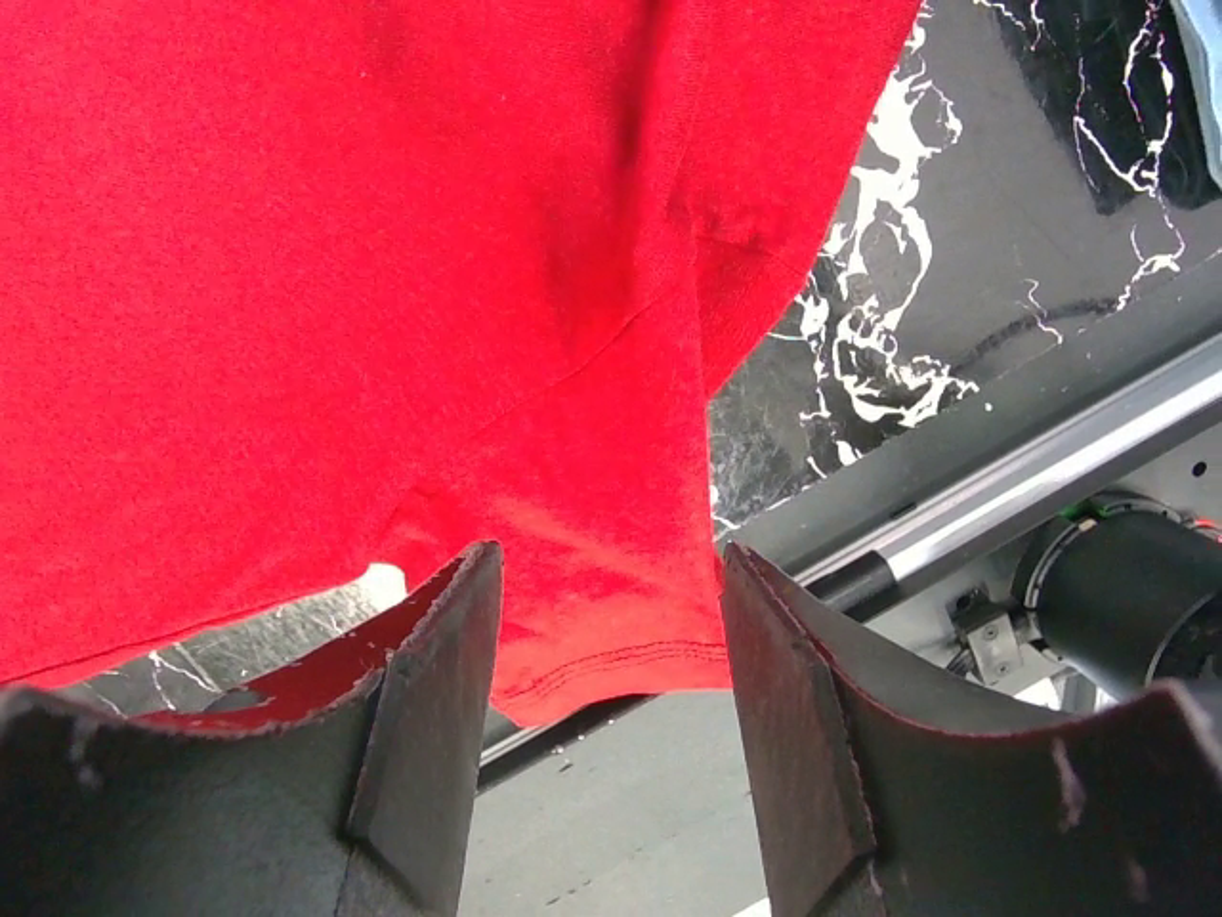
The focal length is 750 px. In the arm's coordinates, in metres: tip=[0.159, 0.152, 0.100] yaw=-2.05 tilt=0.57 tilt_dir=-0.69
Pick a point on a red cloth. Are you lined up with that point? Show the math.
Red cloth: at (396, 281)
Where the gripper would land: (575, 443)
Gap right in the image ~ -0.049 m
Gap up in the image ~ 0.049 m
Image right, in the arm's axes = (cos(yaw), sin(yaw)) = (cos(-2.05), sin(-2.05)) = (-0.461, -0.887)
Image up, in the arm's axes = (-sin(yaw), cos(yaw)) = (0.887, -0.461)
Move = gap right * image right + gap up * image up = -0.049 * (-0.461, -0.887) + 0.049 * (0.887, -0.461) = (0.066, 0.021) m
Target = tip + move = (0.159, 0.152) + (0.066, 0.021) = (0.225, 0.173) m
Distance to move = sqrt(0.066**2 + 0.021**2) = 0.069 m
Lined up (within 0.02 m)? 0.069 >= 0.02, so no
